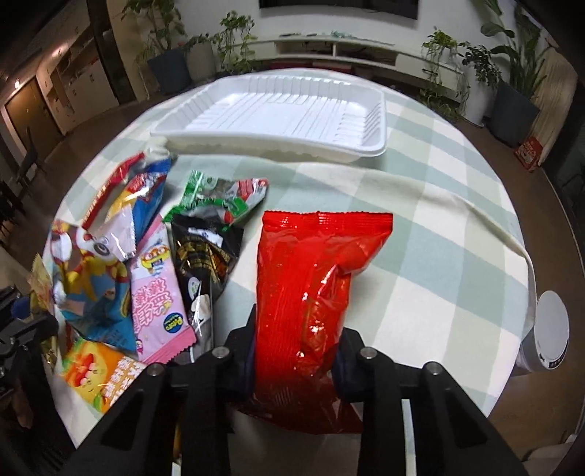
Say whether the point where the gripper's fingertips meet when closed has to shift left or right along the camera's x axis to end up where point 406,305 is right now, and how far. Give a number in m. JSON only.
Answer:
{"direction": "right", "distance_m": 0.072}

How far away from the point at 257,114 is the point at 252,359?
29.1 cm

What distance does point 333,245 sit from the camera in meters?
0.091

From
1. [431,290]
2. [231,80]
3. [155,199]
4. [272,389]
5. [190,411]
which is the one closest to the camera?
[190,411]

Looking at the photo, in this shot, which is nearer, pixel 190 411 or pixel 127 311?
pixel 190 411

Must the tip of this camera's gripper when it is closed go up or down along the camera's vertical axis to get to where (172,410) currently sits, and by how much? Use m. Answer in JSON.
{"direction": "down", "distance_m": 0.017}

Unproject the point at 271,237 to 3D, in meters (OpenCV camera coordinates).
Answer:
(-0.010, -0.008, 0.105)

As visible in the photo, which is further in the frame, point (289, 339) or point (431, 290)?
point (431, 290)

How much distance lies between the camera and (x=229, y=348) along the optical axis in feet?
0.262

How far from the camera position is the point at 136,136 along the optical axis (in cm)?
28.0

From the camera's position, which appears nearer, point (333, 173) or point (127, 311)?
point (127, 311)

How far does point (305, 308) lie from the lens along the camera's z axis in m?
0.078

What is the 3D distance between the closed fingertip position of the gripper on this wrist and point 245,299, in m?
0.034

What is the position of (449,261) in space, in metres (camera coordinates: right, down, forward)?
(0.119, 0.006, 0.142)

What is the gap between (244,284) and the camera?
144 millimetres

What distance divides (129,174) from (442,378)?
0.904 ft

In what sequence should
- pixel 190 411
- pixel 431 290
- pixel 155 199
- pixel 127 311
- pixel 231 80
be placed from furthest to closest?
pixel 231 80 > pixel 155 199 > pixel 431 290 > pixel 127 311 > pixel 190 411

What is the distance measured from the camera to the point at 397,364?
0.070 m

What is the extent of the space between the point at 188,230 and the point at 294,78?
29.6 centimetres

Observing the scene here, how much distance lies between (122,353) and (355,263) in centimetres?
13.8

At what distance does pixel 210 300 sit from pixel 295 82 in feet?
1.092

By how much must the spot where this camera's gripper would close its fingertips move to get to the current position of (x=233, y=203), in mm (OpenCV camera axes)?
(-43, -72, 23)

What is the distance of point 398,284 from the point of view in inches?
5.41

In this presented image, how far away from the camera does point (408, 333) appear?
0.121 metres

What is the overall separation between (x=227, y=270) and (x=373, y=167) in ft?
0.514

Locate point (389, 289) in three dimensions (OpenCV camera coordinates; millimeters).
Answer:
(63, 23, 136)

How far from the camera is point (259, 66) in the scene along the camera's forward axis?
4.737 feet
